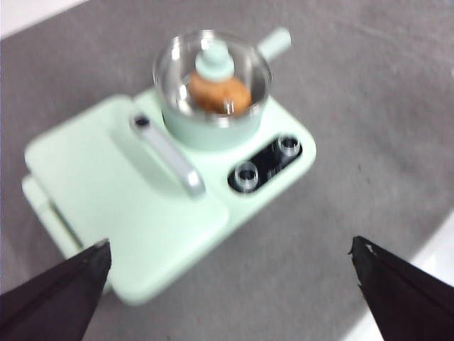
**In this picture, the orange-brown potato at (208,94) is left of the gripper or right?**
Confirmed: left.

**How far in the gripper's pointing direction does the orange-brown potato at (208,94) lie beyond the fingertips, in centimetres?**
About 32.8 centimetres, forward only.

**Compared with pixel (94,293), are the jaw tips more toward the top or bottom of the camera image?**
The jaw tips are nearer the top of the camera image than pixel (94,293).

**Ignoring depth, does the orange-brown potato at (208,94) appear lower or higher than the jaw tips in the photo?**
In the photo, the orange-brown potato at (208,94) appears higher than the jaw tips.

